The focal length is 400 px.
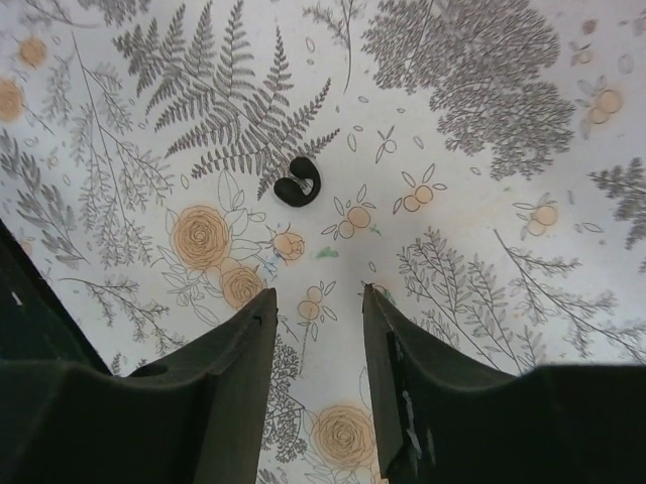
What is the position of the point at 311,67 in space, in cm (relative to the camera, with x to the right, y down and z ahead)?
(-0.7, -10.0, 22.0)

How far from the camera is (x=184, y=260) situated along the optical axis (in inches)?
9.74

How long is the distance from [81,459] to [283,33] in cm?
23.3

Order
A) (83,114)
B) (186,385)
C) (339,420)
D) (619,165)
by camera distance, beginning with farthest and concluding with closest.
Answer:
(83,114) → (339,420) → (619,165) → (186,385)

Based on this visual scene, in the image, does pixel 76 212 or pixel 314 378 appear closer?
pixel 314 378

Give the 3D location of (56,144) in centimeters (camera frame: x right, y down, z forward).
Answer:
(-18.0, -6.9, 26.4)

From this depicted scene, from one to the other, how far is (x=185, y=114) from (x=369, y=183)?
0.396ft

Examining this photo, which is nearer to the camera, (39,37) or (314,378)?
(314,378)

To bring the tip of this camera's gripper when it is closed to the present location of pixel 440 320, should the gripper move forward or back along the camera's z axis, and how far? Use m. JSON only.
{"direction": "forward", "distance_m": 0.064}

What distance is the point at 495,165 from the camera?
0.201 metres

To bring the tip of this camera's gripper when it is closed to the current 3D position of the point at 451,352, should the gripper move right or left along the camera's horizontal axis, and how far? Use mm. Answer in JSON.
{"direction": "right", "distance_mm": 29}

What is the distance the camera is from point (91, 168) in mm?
259

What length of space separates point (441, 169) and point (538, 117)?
2.06 inches

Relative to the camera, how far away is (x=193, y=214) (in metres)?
0.244

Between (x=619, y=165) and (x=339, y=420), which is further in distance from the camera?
(x=339, y=420)

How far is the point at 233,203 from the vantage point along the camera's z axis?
237 millimetres

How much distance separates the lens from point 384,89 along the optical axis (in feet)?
0.694

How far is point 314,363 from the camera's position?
0.232 meters

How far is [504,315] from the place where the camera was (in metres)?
0.205

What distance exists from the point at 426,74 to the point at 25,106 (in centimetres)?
26.5

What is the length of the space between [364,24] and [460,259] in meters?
0.136

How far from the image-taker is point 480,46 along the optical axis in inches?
7.82

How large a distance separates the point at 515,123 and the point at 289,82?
0.402ft

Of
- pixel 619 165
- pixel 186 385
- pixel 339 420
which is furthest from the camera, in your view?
pixel 339 420

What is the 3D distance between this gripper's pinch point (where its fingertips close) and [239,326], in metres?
0.050

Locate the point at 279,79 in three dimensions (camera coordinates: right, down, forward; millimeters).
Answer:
(-25, -95, 225)

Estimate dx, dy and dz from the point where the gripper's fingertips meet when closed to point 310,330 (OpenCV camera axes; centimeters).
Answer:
(-0.6, 3.0, 8.2)
